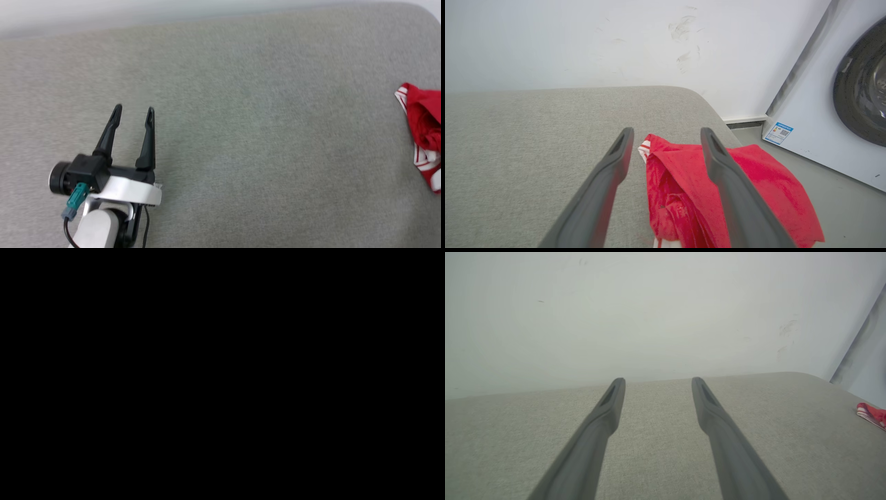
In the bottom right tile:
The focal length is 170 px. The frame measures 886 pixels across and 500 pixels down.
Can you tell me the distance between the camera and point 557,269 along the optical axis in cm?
38.8

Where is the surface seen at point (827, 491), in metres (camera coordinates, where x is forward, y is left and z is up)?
(0.197, -0.204, -0.153)

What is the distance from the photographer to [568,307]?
429mm

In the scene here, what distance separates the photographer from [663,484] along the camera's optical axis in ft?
0.640

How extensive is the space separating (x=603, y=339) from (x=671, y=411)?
1.004 ft

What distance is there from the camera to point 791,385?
1.450ft

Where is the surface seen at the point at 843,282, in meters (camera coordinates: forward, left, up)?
(0.649, -0.734, 0.359)

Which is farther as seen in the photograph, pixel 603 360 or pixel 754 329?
pixel 754 329

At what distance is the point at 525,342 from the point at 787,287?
847mm

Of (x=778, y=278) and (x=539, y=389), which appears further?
(x=778, y=278)

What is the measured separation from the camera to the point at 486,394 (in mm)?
465

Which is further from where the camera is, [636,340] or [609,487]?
[636,340]

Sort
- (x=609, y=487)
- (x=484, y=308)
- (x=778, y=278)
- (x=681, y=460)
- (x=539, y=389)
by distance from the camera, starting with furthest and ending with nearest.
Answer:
(x=778, y=278), (x=539, y=389), (x=484, y=308), (x=681, y=460), (x=609, y=487)

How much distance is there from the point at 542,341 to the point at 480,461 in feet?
1.080

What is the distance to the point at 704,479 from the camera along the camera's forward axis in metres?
0.203

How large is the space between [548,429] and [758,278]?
679 millimetres

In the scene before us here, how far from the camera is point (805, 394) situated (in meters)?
0.401

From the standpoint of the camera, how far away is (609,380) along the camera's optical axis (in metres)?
0.549

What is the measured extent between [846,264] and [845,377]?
0.588 meters

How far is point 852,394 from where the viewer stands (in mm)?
431

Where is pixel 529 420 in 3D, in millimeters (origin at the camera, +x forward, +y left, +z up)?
(272, 224, -83)

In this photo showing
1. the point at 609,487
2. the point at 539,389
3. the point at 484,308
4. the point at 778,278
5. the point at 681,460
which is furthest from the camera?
the point at 778,278

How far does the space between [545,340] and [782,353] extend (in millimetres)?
875
